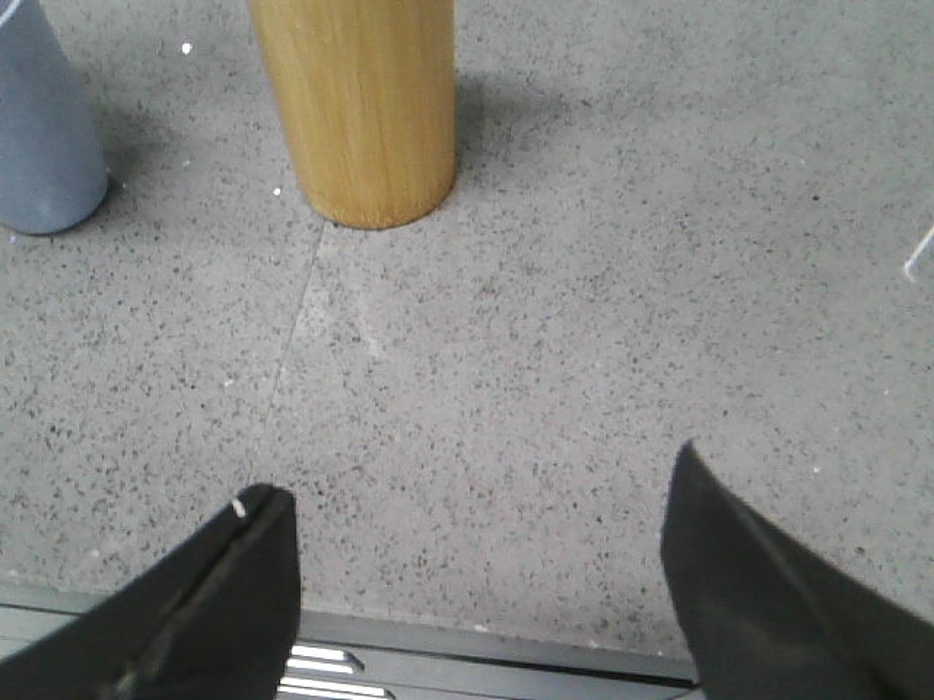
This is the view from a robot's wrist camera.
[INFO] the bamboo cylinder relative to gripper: 4.2 centimeters left, 6.9 centimeters up and 19.0 centimeters forward
